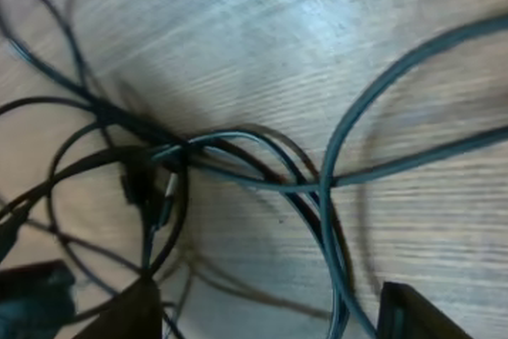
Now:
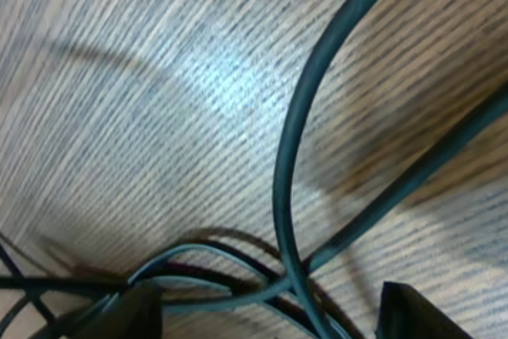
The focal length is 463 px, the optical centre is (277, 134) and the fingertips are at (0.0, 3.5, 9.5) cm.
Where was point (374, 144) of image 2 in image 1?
[416, 120]
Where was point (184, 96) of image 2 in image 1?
[292, 28]
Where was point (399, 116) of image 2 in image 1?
[442, 109]
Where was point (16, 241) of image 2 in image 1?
[97, 75]
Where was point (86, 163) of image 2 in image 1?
[187, 42]
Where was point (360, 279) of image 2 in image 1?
[362, 204]
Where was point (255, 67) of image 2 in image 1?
[356, 34]
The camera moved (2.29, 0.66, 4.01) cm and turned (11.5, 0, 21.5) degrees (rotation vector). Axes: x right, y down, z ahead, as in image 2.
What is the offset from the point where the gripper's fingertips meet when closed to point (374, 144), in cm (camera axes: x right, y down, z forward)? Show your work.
Same point in image 1: (416, 120)
Lens distortion: small
Without the rotation = (416, 120) rotated by (-11.5, 0, -21.5) degrees = (419, 161)
Disparity in x = 419 - 374 = 45 px
Pixels from centre = 419 - 277 = 142 px
Depth = (focal length * move right - pixels from centre * move ahead) / disparity = (463 * 2.29 - 142 * 4.01) / 45 = (1060.27 - 569.42) / 45 = 490.85 / 45 = 10.9 cm
Right of the camera = (x - centre x) * depth / focal length = (374 - 277) * 10.9 / 463 = 2.3 cm
Down from the camera = (y - centre y) * depth / focal length = (144 - 134) * 10.9 / 463 = 0.2 cm
Offset = (right, down, depth) - fingertips = (2.3, 0.2, 10.9) - (0.0, 3.5, 9.5) = (2.3, -3.3, 1.4) cm
Between the fingers? no
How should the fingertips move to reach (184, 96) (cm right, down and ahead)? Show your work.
Same point in image 1: (292, 28)
Lens distortion: small
Without the rotation = (292, 28) rotated by (-11.5, 0, -21.5) degrees = (270, 122)
Disparity in x = 270 - 184 = 86 px
Pixels from centre = 270 - 277 = -7 px
Depth = (focal length * move right - pixels from centre * move ahead) / disparity = (463 * 2.29 - (-7) * 4.01) / 86 = (1060.27 - (-28.07)) / 86 = 1088.34 / 86 = 12.7 cm
Right of the camera = (x - centre x) * depth / focal length = (184 - 277) * 12.7 / 463 = -2.6 cm
Down from the camera = (y - centre y) * depth / focal length = (96 - 134) * 12.7 / 463 = -1.0 cm
Offset = (right, down, depth) - fingertips = (-2.6, -1.0, 12.7) - (0.0, 3.5, 9.5) = (-2.6, -4.5, 3.2) cm
Between the fingers? no
